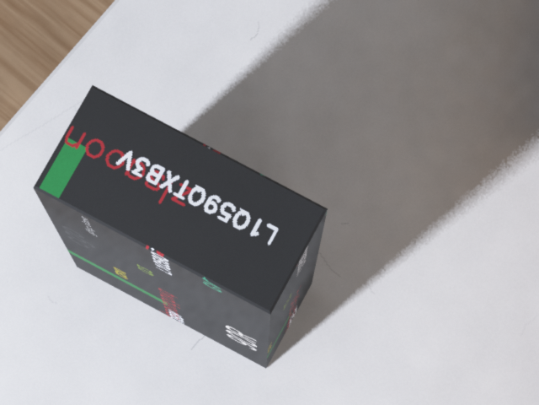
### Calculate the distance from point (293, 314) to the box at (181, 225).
14.1 centimeters

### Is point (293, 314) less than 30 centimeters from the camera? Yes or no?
no

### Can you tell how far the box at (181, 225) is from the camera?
57.2 centimeters

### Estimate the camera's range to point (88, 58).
73.9 centimeters

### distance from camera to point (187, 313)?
67.6 centimeters

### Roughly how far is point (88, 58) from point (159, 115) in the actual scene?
3.8 centimeters

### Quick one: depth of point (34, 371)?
71.3 centimeters

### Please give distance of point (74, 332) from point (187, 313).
6.2 centimeters

